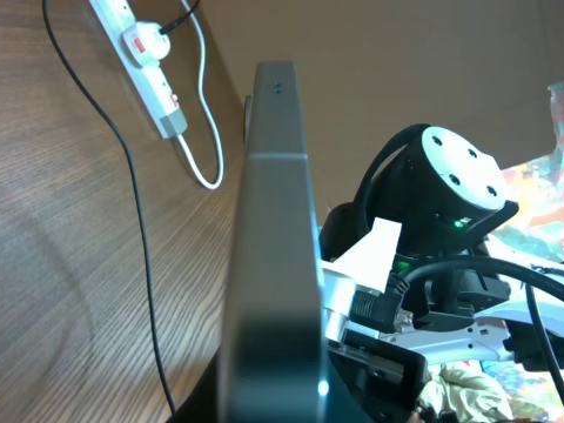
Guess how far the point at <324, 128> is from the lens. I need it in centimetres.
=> approximately 91.6 cm
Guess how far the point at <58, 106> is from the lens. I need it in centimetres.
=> approximately 37.3 cm
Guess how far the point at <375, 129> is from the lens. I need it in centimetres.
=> approximately 90.3 cm
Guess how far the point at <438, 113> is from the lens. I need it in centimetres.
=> approximately 86.7 cm
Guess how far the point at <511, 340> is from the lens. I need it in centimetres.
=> approximately 43.5 cm
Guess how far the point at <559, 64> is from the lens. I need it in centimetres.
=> approximately 79.3 cm
